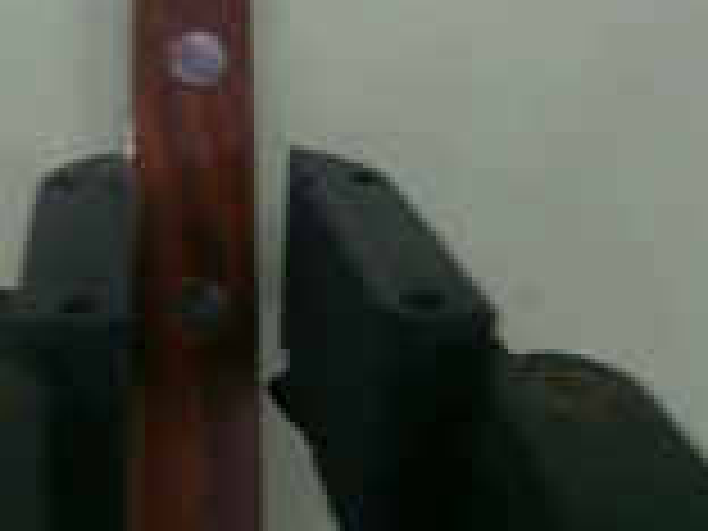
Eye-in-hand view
(1) Tell me if point (93, 324) is nearer to the camera than 0.05 metres.
Solution: No.
(2) hey which is further back, point (565, 319) or point (310, 342)
Tell me briefly.
Solution: Given point (565, 319) and point (310, 342), the farther one from the lens is point (565, 319).
(3) Hey, which is nearer the camera, point (456, 338) or point (356, 56)? Tell me briefly.
Solution: Of point (456, 338) and point (356, 56), the camera is closer to point (456, 338).
